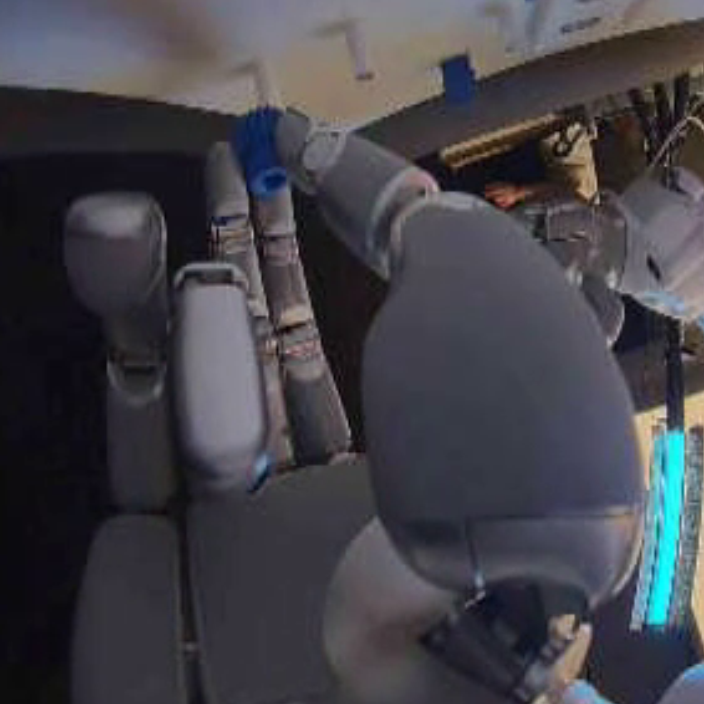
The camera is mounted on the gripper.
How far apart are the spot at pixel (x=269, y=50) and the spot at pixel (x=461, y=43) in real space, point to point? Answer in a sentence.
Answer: Measured point to point, the spot at pixel (x=269, y=50) and the spot at pixel (x=461, y=43) are 10.9 cm apart.
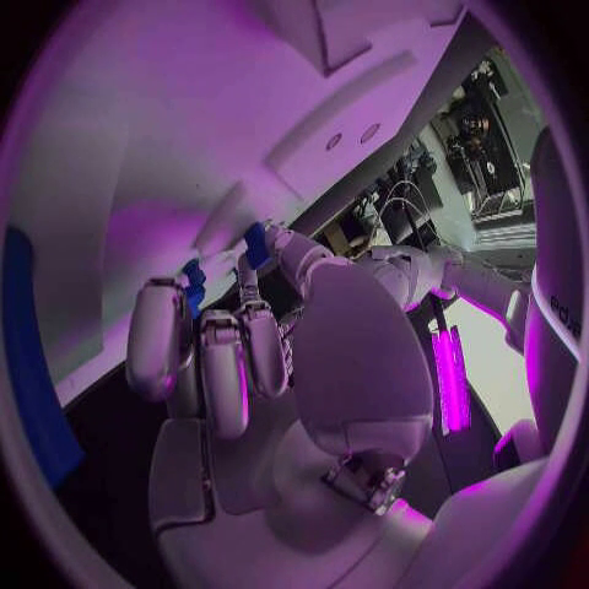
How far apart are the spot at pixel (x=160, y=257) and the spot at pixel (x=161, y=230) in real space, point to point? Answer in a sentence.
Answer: Measured point to point, the spot at pixel (x=160, y=257) and the spot at pixel (x=161, y=230) are 2.1 cm apart.
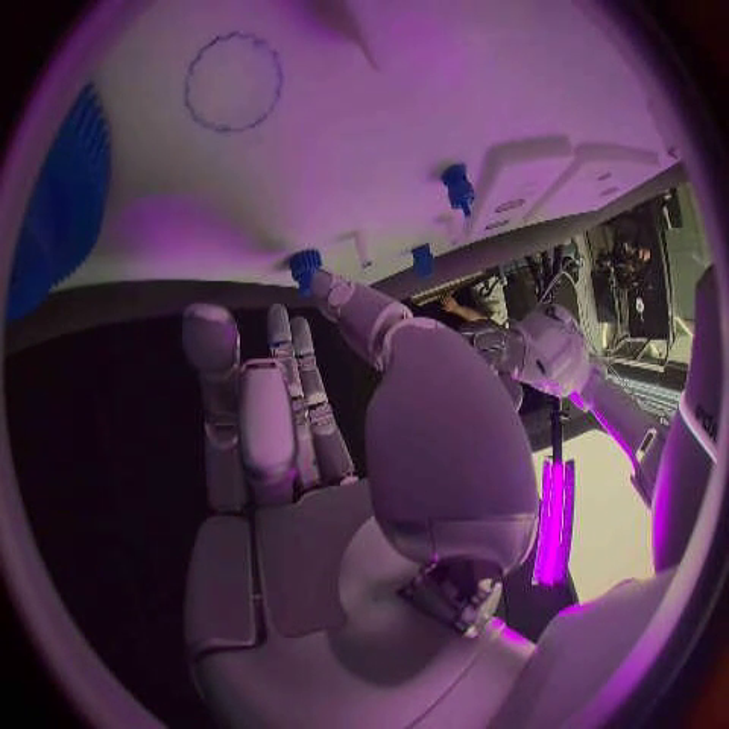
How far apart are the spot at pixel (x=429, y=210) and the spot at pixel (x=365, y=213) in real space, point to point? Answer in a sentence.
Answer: Measured point to point, the spot at pixel (x=429, y=210) and the spot at pixel (x=365, y=213) are 4.9 cm apart.
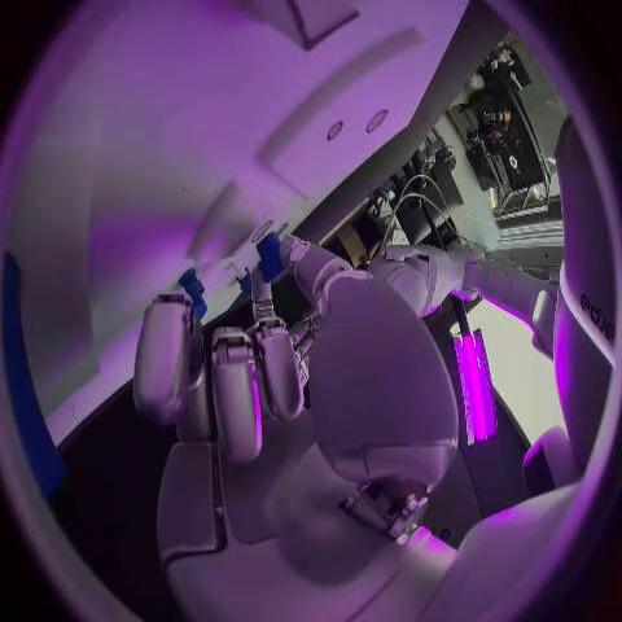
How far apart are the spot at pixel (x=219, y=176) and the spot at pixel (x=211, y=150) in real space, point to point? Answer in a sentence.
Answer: Measured point to point, the spot at pixel (x=219, y=176) and the spot at pixel (x=211, y=150) are 1.5 cm apart.
